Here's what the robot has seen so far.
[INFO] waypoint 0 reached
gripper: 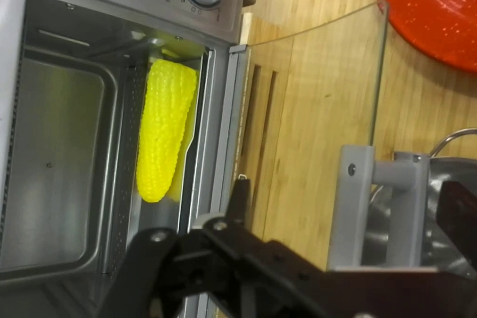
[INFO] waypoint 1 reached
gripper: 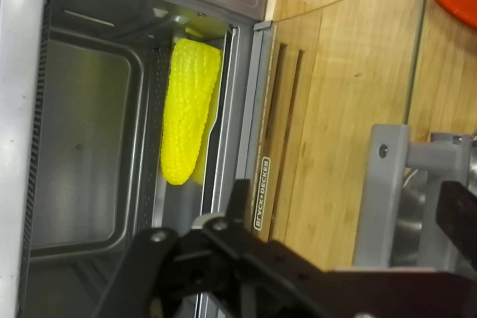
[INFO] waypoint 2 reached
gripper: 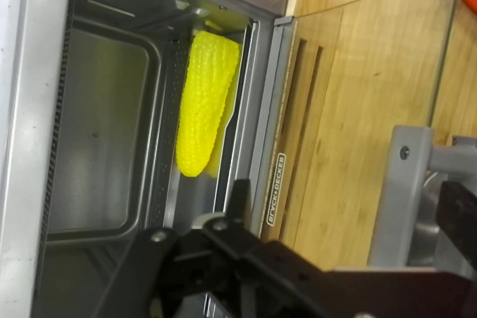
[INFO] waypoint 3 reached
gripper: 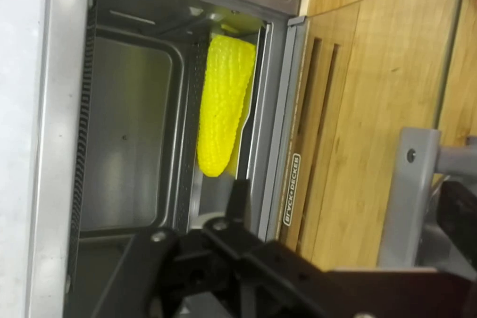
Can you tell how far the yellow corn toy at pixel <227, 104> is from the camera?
Its depth is about 36.4 cm.

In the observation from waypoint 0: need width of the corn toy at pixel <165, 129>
Close to 4.8 cm.

